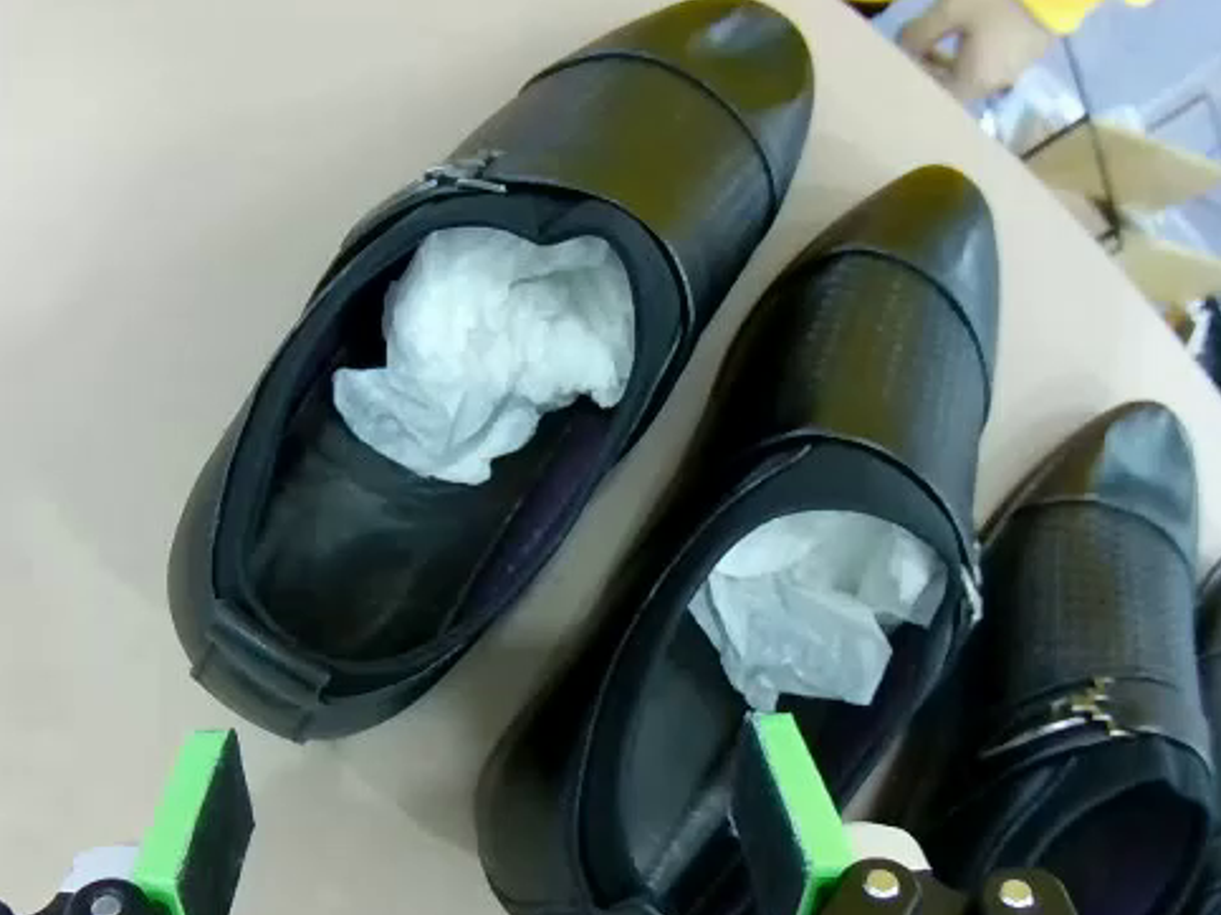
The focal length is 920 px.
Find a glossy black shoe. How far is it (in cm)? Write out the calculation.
Pixel: (334, 577)
Opposite edges: (341, 251), (630, 444)
Size in the image = sqrt((630 - 341)^2 + (444 - 251)^2) = 348 px
Real size: about 7.7 cm
Distance = focal length * real size / size in the image = 920 * 7.7 / 348 = 20.4 cm
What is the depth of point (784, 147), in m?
0.261
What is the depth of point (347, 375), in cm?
22.3
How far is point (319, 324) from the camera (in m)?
0.191
